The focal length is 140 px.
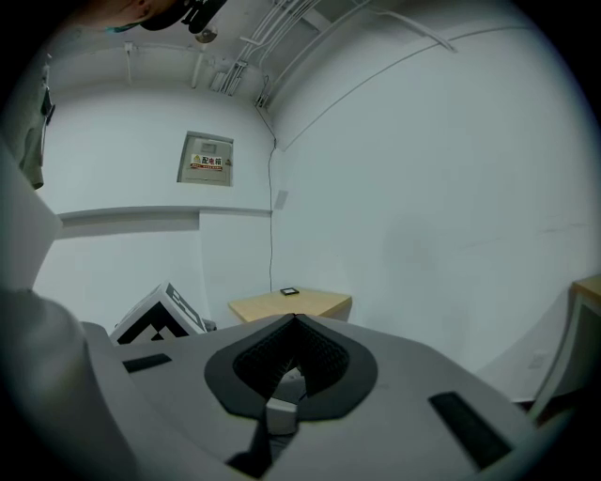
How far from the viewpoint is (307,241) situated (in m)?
1.07

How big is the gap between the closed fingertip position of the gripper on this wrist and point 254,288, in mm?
1146

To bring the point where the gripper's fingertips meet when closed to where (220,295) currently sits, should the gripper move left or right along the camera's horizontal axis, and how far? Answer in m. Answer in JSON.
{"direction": "left", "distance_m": 0.606}

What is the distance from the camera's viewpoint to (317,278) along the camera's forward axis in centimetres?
100.8

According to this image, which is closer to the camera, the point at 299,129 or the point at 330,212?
the point at 330,212

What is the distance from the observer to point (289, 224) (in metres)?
1.23

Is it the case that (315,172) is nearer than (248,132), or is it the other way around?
(315,172)

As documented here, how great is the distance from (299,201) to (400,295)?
0.94 m

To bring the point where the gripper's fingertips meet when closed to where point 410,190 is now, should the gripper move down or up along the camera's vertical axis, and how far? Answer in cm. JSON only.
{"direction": "up", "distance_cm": 28.2}

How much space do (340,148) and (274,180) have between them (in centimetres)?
66.4

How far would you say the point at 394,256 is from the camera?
61.4 cm

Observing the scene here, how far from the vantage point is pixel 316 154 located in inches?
37.17

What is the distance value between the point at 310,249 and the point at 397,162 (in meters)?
0.77

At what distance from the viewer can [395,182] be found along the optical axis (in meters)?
0.58

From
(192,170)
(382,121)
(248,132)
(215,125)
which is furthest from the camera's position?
(248,132)

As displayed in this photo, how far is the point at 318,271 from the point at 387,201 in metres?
0.64

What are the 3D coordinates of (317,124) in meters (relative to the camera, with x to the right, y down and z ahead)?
(0.128, -0.887, 0.906)

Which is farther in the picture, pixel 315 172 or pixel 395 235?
pixel 315 172

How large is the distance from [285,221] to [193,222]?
76.1 centimetres

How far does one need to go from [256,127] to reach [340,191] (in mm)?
1223

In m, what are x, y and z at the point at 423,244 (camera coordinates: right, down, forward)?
(0.536, 0.019, 0.512)

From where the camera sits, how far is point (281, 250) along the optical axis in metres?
1.32

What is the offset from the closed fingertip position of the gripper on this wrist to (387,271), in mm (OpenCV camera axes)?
(441, 102, 537)

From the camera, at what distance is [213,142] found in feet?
3.26

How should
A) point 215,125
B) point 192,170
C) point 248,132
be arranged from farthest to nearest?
point 248,132 → point 215,125 → point 192,170

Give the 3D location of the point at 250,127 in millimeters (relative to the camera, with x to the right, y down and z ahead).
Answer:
(-527, -1172, 1196)

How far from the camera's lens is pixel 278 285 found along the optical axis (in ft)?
4.16
